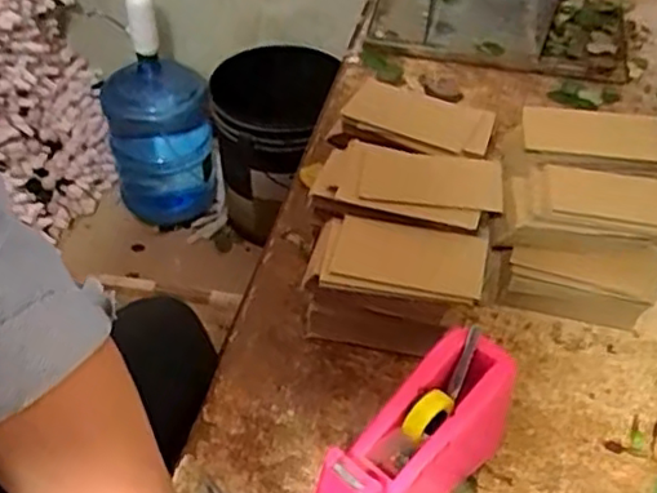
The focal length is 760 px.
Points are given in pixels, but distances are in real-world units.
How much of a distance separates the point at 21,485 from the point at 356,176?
1.933ft

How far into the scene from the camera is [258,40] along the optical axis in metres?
1.93

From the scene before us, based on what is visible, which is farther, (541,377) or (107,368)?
(541,377)

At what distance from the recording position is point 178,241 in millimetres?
2010

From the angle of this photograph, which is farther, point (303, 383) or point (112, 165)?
point (112, 165)

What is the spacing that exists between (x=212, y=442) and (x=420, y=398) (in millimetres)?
199

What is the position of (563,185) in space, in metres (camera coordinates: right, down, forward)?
(0.246, -0.063, 0.816)

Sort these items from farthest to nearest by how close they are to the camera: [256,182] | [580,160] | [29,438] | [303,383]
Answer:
[256,182]
[580,160]
[303,383]
[29,438]

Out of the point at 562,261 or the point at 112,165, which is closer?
the point at 562,261

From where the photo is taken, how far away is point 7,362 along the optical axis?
1.079 feet

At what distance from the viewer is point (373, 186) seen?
0.86m

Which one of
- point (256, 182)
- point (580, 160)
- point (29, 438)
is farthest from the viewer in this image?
point (256, 182)

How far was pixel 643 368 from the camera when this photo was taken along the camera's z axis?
74.9cm

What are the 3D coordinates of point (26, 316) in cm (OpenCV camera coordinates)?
(-13.8, 3.2, 33.7)

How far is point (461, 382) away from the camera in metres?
0.62

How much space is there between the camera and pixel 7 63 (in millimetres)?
1697

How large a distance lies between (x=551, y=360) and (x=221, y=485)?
351 millimetres

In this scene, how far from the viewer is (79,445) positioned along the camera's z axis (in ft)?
1.09

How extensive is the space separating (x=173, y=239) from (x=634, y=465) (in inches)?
59.94

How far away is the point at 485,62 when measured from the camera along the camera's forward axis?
3.646 ft

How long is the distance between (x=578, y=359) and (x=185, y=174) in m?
1.38

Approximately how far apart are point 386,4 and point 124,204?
1.03 meters

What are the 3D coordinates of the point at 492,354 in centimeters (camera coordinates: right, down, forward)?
(13.4, 8.9, 61.9)
